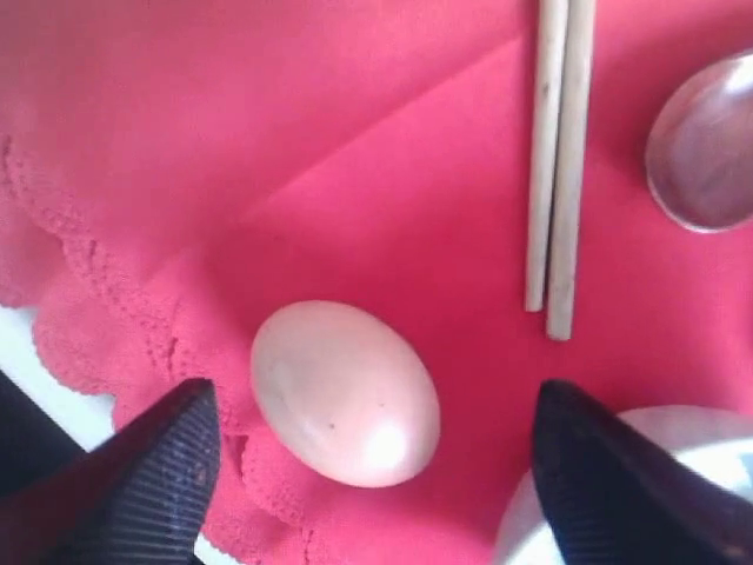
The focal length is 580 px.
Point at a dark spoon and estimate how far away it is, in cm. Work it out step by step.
Position in the image: (707, 141)
Edge pixels: (698, 72), (698, 231)
Apparent size = 231 - 72 = 159 px
Actual size ~ 4.1 cm
Depth = focal length * actual size / apparent size = 580 * 4.1 / 159 = 15.0 cm
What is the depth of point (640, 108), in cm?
15.7
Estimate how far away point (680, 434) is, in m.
0.133
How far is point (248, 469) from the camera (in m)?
0.180
